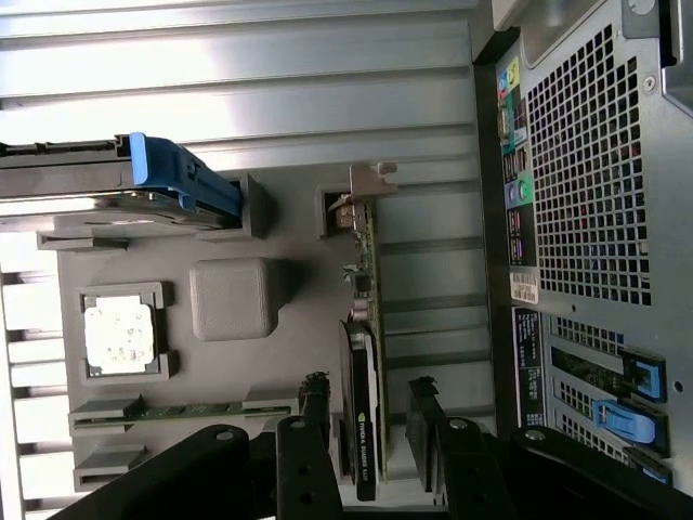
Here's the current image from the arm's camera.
- What's the distance to the surface at (530,185) from the camera position in cm? Roughly is fine. Use a full sentence.
- Looking through the camera, the surface at (530,185) is about 24 cm away.
- From where the camera is, is the surface at (207,69) the more distant one compared to the grey holder located at (233,299)?
- yes
- Depth estimate for the surface at (449,173), please. I need it in cm. Roughly is fine. Use a full sentence.
- From the viewpoint of this photo, the surface at (449,173) is 29 cm away.
- Need the farther of the surface at (55,244) and the surface at (499,501) from the camera. Use a full sentence.
- Of the two, the surface at (55,244) and the surface at (499,501), the farther is the surface at (55,244).
- From where this photo was taken, how far away is the gpu located at (364,324) in cm? Roughly is fine. Use a full sentence.
- Seen from the camera, the gpu located at (364,324) lies at a depth of 22 cm.
- Next, the distance between the grey holder located at (233,299) and the gpu located at (364,324). I need it in cm. Roughly is fine. Use a full sentence.
- Taking depth into account, the grey holder located at (233,299) and the gpu located at (364,324) are 9 cm apart.
- How far is the surface at (305,126) from where the picture was taken in cm? Roughly is fine. Use a full sentence.
- The distance between the lens and the surface at (305,126) is 29 cm.
